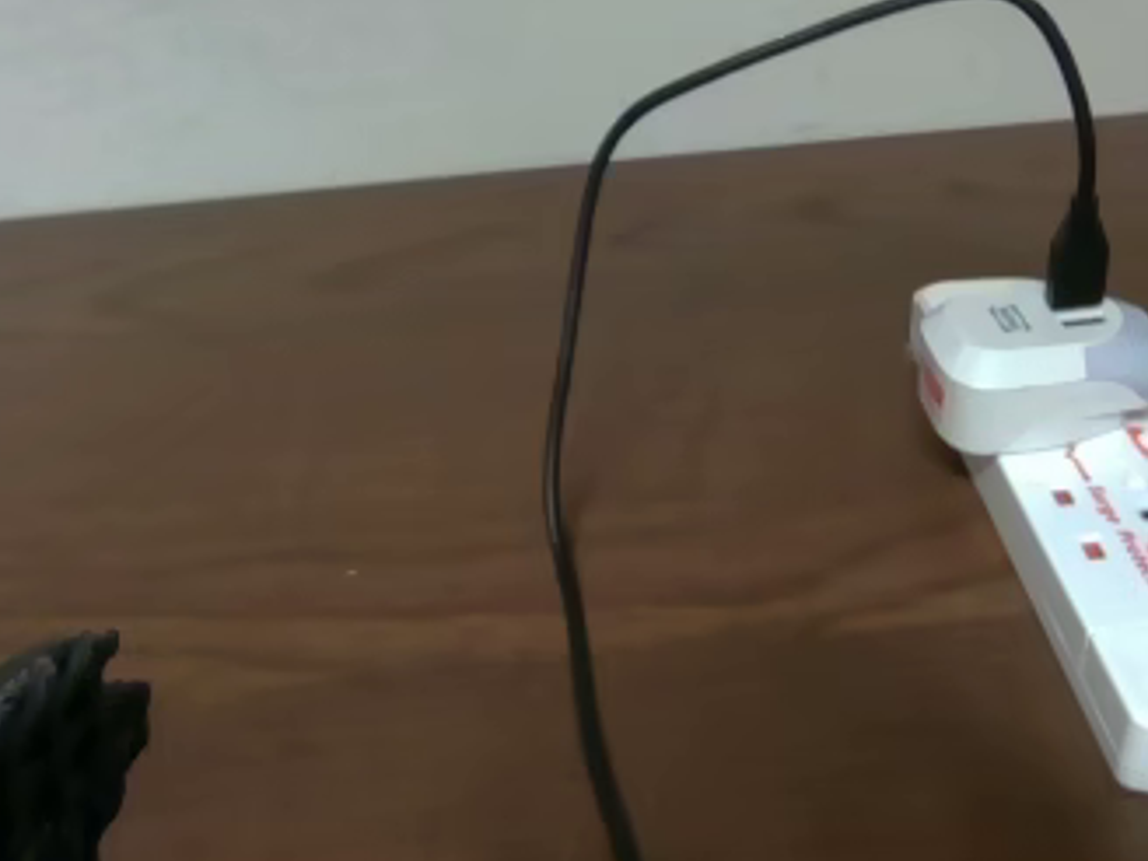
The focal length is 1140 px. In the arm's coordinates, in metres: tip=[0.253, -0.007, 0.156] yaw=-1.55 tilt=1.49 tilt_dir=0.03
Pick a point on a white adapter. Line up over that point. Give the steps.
White adapter: at (1041, 351)
Going straight down, the gripper lands: below the image
Error right in the image ≈ 0.099 m
Error up in the image ≈ 0.220 m
Image right, in the arm's axes = (cos(yaw), sin(yaw)) = (cos(-1.55), sin(-1.55)) = (0.021, -1.000)
Image up, in the arm's axes = (-sin(yaw), cos(yaw)) = (1.000, 0.021)
Move = error right * image right + error up * image up = 0.099 * (0.021, -1.000) + 0.220 * (1.000, 0.021) = (0.222, -0.094) m
Target = tip + move = (0.253, -0.007) + (0.222, -0.094) = (0.475, -0.101) m
Distance to move = sqrt(0.222^2 + (-0.094)^2) = 0.241 m
Lined up before moving (within 0.02 m)? 0.241 >= 0.02, so no
